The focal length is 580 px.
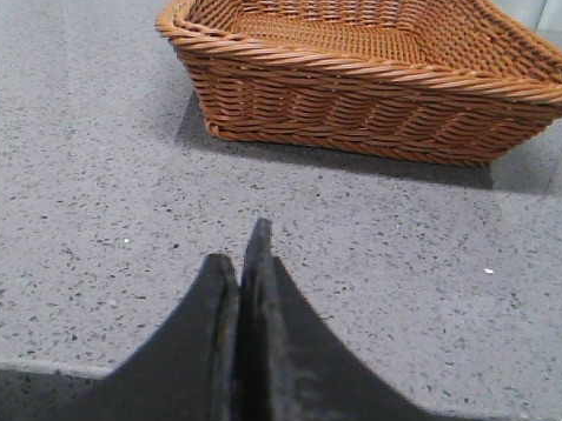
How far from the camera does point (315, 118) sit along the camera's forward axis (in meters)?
0.318

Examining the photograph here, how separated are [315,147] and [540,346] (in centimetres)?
16.6

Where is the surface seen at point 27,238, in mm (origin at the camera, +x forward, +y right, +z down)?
(233, -103, 11)

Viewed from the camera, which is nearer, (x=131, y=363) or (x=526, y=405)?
(x=131, y=363)

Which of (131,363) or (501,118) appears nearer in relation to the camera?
(131,363)

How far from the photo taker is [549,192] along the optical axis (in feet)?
1.125

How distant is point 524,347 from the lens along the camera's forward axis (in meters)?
0.226

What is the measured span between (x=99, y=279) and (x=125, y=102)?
17.5 cm

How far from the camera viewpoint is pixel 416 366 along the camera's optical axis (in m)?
0.208

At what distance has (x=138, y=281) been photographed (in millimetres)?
222

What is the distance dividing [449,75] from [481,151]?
69 mm

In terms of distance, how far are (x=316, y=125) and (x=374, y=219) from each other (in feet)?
0.227

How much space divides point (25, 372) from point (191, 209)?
10.8cm

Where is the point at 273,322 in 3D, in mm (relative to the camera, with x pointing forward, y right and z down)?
(82, -1, 16)

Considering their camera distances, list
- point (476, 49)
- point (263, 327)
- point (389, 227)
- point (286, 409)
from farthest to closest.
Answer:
point (476, 49) > point (389, 227) > point (263, 327) > point (286, 409)

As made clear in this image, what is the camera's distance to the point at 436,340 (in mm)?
221

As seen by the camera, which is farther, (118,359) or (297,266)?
(297,266)

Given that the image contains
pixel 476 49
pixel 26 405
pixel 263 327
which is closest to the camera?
pixel 263 327

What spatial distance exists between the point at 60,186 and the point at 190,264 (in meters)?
0.082

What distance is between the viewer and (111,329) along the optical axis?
19.9cm

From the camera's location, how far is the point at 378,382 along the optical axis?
70 mm

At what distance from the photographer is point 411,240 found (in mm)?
275

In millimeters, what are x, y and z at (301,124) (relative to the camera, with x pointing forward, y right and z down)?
(323, 11, -49)
